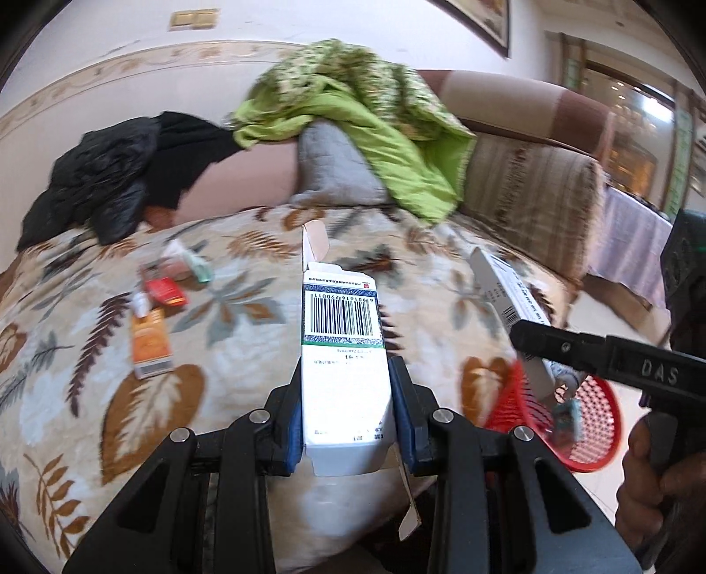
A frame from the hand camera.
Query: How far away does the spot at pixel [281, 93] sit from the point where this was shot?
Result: About 60.8 cm.
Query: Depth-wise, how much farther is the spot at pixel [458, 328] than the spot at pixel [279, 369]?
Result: Around 8.3 cm deeper.
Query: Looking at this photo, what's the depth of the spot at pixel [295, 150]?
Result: Roughly 74.3 cm.
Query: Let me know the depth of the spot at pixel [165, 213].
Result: It's 57.0 cm away.
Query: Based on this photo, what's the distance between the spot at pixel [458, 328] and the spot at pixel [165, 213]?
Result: I get 72.3 cm.
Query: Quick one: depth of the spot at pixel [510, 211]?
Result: About 64.0 cm.
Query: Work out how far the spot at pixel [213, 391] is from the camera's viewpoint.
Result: The camera is 22.9 cm from the spot at pixel [213, 391].
